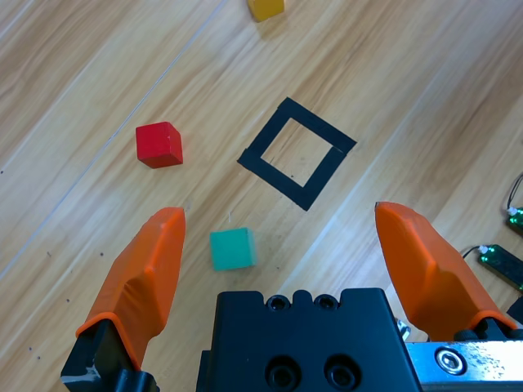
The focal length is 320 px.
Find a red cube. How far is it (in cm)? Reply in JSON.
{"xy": [159, 144], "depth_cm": 36.1}
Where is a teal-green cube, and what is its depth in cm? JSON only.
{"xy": [233, 249], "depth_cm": 33.1}
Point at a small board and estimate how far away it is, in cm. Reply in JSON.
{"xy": [500, 263], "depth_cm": 32.5}
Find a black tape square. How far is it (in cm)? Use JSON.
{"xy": [320, 124], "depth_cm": 38.7}
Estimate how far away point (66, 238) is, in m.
0.397
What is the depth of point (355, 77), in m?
0.392
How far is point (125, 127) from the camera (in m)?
0.415
